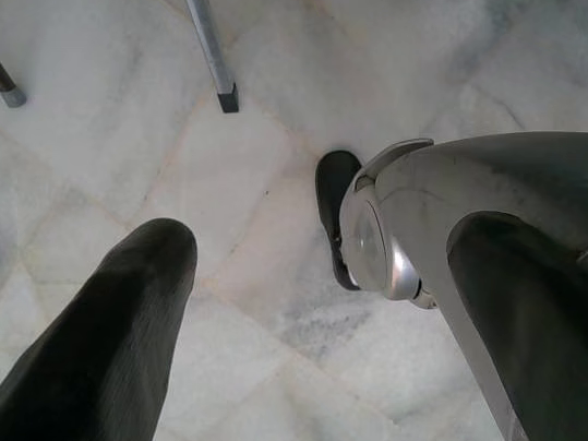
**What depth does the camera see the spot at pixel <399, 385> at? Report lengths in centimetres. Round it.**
63 cm.

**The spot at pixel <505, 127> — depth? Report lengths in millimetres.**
588 mm.

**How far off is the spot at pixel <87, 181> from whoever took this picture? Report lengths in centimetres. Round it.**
62 cm.

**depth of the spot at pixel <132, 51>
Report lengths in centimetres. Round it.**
59 cm.

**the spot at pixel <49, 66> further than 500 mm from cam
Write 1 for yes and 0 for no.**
1

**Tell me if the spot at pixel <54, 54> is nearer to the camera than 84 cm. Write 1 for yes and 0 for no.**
1

